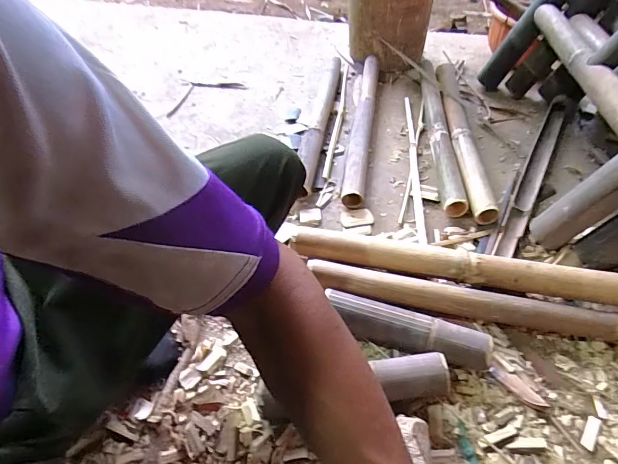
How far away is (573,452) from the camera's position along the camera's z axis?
1.548 ft

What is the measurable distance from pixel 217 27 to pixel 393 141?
2.874 ft

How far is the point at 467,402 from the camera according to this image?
0.524m

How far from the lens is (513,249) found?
2.260ft

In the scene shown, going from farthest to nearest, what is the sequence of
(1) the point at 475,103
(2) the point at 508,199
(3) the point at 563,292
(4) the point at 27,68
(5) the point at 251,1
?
(5) the point at 251,1, (1) the point at 475,103, (2) the point at 508,199, (3) the point at 563,292, (4) the point at 27,68

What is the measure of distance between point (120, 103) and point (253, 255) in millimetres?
107

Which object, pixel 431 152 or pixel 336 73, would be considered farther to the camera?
pixel 336 73

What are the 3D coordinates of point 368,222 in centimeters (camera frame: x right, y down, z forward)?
(12.7, -2.0, 77.1)

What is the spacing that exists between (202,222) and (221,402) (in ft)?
1.409

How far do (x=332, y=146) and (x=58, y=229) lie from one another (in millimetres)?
843

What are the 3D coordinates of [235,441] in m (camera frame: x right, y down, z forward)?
(-0.098, 0.288, 0.524)

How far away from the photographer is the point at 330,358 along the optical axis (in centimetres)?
25.2

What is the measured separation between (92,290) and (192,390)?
25.3 centimetres

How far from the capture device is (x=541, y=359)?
55.0cm

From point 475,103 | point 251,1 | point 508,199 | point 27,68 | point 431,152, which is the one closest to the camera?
point 27,68

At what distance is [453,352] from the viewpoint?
53.1cm

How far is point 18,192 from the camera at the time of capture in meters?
0.169

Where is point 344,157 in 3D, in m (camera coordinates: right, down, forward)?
(0.092, -0.185, 0.923)

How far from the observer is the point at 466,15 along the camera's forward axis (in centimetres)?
188.1

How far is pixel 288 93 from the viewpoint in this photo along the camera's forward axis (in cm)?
114.2

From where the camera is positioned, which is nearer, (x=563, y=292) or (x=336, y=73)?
(x=563, y=292)

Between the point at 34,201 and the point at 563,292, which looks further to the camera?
the point at 563,292

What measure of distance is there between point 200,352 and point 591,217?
2.301ft
